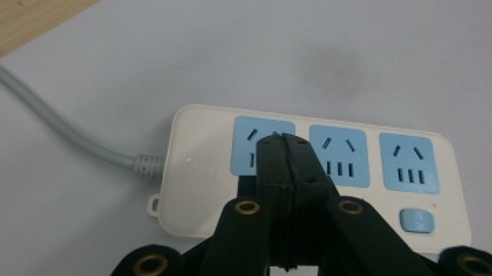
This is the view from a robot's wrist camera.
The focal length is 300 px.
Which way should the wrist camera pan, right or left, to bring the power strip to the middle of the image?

Right

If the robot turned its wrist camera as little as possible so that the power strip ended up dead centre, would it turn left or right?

Right

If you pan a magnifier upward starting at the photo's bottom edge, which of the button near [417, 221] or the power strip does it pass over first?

The button

